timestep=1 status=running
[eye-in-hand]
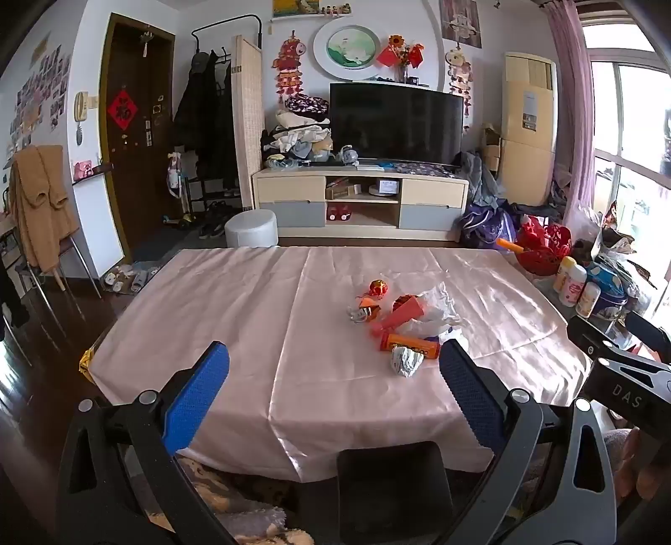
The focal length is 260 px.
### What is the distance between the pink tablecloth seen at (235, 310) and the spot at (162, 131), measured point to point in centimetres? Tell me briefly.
Estimated: 236.6 centimetres.

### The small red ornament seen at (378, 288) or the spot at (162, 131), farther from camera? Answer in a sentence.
The spot at (162, 131) is further away.

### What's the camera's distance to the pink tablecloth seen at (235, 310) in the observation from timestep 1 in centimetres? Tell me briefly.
Close to 49.5 centimetres.

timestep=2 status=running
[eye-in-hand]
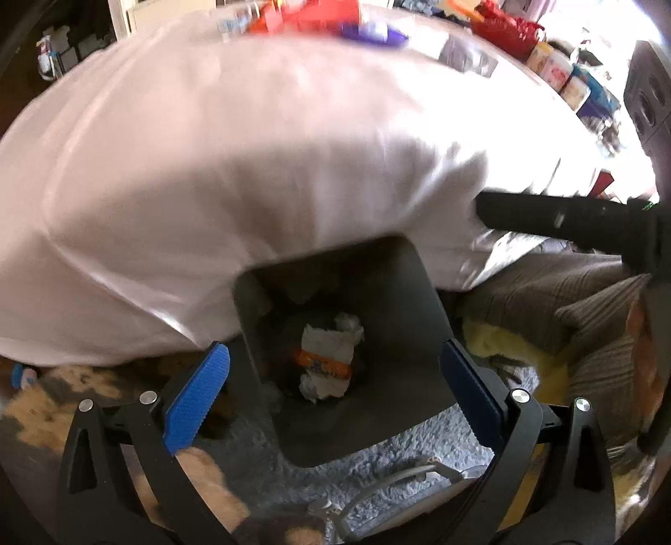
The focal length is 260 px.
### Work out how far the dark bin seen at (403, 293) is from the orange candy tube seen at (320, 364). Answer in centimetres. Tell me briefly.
roughly 19.4 centimetres

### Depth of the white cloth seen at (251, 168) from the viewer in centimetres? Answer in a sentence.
It's about 10.8 centimetres away.

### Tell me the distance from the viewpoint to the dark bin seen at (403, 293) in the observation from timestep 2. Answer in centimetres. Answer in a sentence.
I'd estimate 30.7 centimetres.

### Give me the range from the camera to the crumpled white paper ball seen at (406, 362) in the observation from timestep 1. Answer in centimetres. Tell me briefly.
35.6 centimetres from the camera.

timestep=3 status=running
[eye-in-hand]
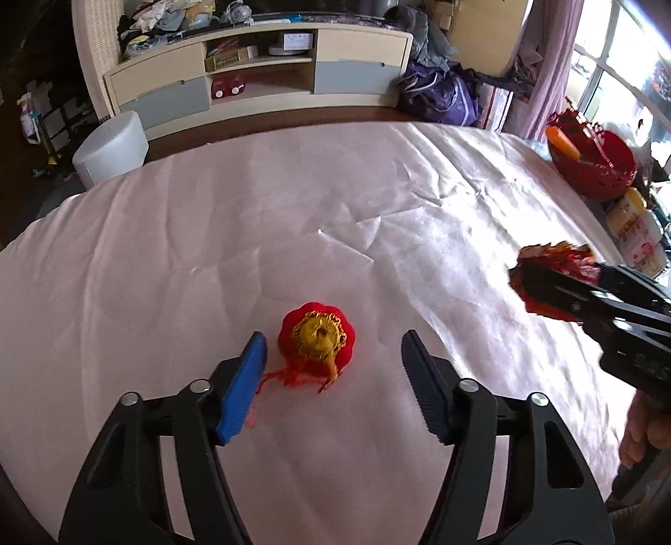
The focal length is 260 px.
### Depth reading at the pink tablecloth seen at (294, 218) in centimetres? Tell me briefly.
Approximately 18.3 centimetres.

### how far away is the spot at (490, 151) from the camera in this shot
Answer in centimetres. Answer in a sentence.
The depth is 28.6 centimetres.

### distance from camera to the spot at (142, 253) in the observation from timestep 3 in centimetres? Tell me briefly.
Close to 15.4 centimetres.

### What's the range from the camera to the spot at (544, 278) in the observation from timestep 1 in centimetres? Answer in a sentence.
That's 58.5 centimetres.

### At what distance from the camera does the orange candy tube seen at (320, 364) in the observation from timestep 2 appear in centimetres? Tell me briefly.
Estimated at 40.7 centimetres.

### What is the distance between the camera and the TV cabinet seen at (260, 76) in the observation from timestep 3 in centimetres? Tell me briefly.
Close to 106.7 centimetres.

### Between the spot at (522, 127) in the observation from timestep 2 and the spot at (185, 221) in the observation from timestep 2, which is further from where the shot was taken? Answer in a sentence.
The spot at (522, 127) in the observation from timestep 2 is further.

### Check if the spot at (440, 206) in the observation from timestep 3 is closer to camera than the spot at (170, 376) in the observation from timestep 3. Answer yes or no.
no

